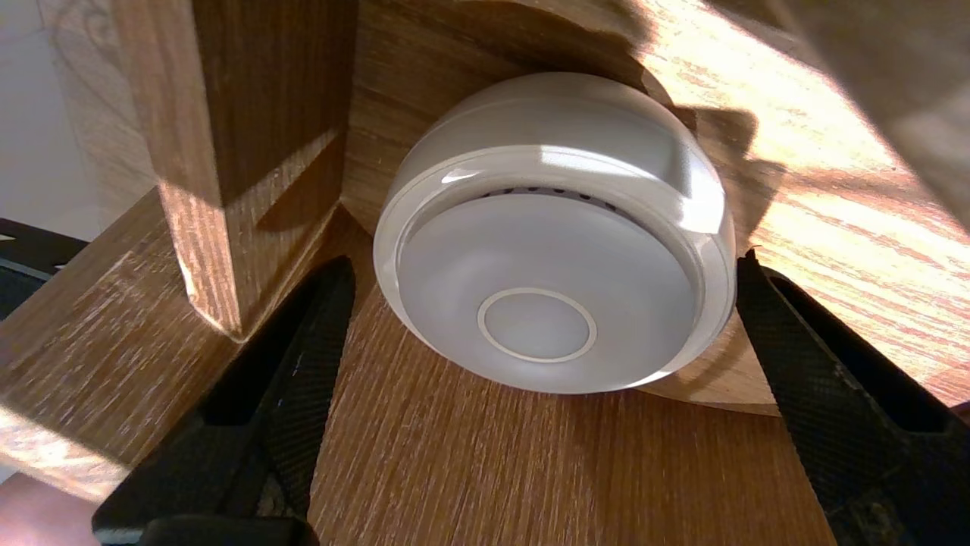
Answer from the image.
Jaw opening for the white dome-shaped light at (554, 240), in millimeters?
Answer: 75 mm.
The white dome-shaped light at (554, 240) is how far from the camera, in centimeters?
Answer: 9.3 cm.
